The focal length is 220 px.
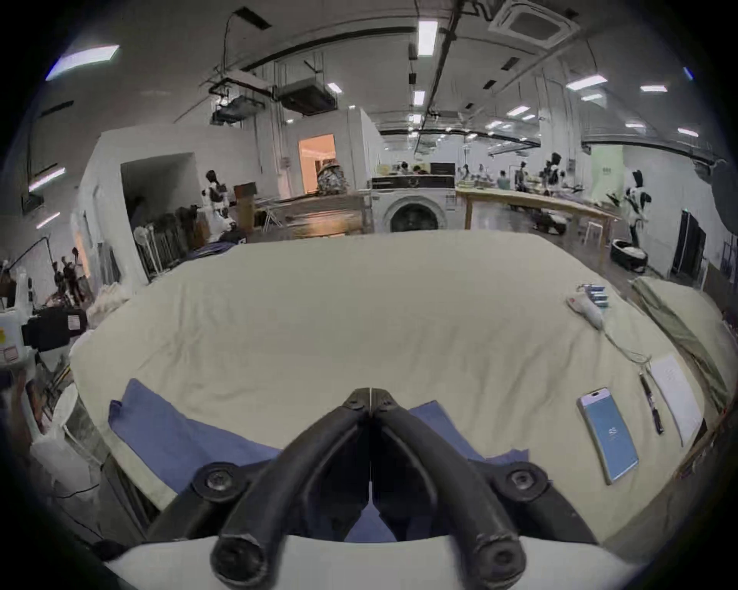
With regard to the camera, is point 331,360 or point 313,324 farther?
point 313,324

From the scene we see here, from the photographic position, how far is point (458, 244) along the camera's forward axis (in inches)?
31.89

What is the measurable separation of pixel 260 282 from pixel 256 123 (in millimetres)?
6802

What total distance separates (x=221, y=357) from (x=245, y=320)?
0.122 meters

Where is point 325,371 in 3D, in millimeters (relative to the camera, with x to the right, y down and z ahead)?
(-70, 123, 333)

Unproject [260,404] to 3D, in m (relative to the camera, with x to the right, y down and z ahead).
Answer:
(-0.165, 0.165, 0.278)

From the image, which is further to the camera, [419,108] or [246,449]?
[419,108]

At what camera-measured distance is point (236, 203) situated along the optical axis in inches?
181.50

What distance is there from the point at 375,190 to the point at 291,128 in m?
6.170

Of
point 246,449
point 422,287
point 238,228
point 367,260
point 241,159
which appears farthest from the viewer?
point 241,159

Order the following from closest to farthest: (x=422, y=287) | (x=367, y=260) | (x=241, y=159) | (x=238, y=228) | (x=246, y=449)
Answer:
(x=246, y=449) → (x=422, y=287) → (x=367, y=260) → (x=238, y=228) → (x=241, y=159)

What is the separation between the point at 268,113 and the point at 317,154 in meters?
1.995

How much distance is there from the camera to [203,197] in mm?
2850

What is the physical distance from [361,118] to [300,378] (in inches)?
269.98

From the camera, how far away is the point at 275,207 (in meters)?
1.593

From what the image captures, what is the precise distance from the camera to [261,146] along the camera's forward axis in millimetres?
4808

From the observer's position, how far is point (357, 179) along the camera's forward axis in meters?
5.769

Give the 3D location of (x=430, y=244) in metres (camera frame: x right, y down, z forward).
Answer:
(0.246, -0.204, 0.836)

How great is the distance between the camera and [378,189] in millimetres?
1391

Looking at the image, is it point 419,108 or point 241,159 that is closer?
point 241,159

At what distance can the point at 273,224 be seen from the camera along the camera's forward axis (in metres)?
4.694

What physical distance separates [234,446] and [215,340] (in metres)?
0.275

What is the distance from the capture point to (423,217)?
1.468 m
